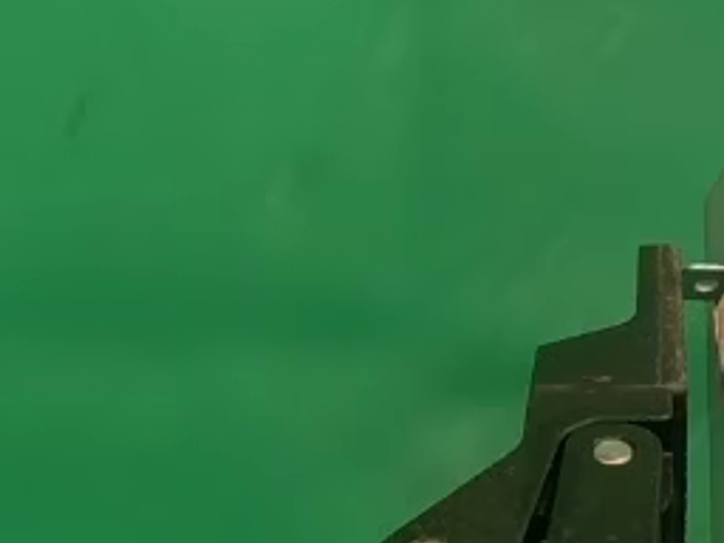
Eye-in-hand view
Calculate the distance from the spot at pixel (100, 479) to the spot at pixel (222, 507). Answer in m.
I get 0.027 meters.
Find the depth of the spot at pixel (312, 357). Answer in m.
That's 0.279 meters.
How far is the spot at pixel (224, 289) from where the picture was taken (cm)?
28.5 centimeters from the camera.
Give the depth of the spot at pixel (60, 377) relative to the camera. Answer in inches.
Roughly 11.3 inches.
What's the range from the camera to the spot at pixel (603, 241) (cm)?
I'd estimate 27.3 centimeters.
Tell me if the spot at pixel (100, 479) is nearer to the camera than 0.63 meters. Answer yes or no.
Yes.
